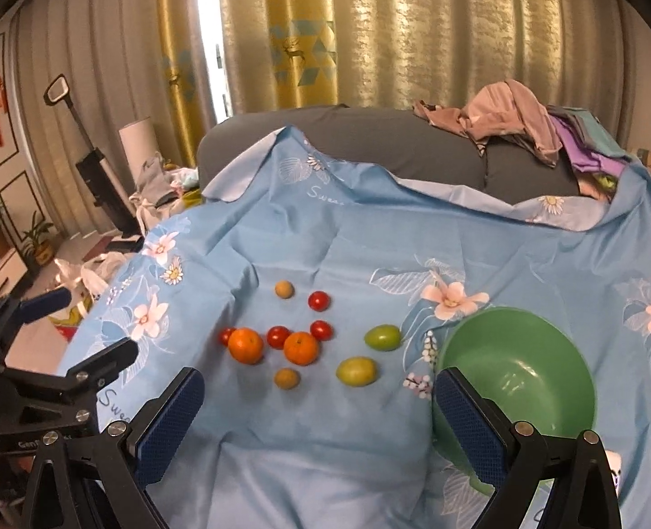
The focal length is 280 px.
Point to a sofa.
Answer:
(391, 137)

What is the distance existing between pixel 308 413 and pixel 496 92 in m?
0.774

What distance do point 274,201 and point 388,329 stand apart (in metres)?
0.407

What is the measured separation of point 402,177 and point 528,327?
436 mm

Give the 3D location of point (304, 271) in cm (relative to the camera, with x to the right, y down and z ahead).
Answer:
(-3.2, 1.1, 42.6)

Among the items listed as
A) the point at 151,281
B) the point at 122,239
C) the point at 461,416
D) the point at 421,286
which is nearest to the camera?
the point at 461,416

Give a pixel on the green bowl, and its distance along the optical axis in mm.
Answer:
(518, 377), 272 mm

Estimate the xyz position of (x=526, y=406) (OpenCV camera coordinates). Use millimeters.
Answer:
(247, 166, 241)

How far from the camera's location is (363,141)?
1.991ft

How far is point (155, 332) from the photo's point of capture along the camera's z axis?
373 mm

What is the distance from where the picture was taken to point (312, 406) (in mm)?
285

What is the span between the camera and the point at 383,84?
86.3 cm

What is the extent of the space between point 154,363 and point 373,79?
3.464 ft

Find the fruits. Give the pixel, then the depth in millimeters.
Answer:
(298, 336), 327 millimeters

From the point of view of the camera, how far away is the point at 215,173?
0.705 meters

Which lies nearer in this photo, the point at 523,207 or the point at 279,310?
the point at 279,310

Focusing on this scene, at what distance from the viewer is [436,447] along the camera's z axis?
0.693 ft

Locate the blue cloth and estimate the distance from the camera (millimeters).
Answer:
(323, 431), 260 millimeters

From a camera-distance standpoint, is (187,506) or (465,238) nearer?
(187,506)

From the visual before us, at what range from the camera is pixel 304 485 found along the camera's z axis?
200mm

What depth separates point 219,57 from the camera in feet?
2.869
